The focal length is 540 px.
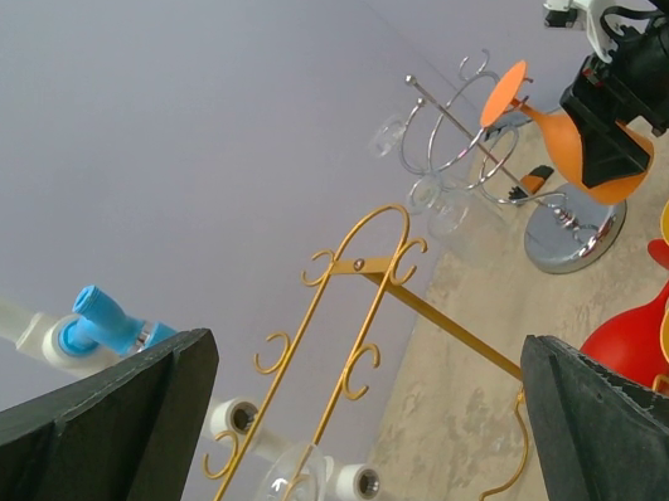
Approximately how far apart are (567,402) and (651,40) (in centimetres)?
41.8

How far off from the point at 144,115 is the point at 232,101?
0.409ft

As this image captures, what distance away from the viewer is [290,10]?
2.846 feet

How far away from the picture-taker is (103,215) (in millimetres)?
684

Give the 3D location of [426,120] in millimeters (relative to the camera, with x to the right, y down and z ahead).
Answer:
(169, -237, 978)

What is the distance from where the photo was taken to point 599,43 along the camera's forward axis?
435 mm

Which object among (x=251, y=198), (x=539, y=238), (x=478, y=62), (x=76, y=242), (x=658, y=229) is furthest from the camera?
(x=478, y=62)

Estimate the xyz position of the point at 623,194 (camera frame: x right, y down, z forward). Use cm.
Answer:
(29.4, -5.7, 52.3)

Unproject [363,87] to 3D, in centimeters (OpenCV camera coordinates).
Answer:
(5.1, -27.5, 91.6)

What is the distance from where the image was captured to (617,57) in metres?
0.436

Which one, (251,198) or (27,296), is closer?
(27,296)

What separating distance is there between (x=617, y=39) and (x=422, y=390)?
1.729 ft

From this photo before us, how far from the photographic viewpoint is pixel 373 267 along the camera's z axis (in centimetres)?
37.6

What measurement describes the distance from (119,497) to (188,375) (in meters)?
0.036

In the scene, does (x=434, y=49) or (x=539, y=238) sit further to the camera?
(x=434, y=49)

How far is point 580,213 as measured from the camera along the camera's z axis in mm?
682

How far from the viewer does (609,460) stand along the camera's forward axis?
0.086 m

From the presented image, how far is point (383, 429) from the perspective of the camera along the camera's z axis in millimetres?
799

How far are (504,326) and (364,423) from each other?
0.260 m

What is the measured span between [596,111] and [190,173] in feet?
1.679

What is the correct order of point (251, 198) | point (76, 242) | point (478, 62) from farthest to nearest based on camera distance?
point (478, 62), point (251, 198), point (76, 242)

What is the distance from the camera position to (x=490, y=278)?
0.791 meters

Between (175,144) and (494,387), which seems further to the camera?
(175,144)
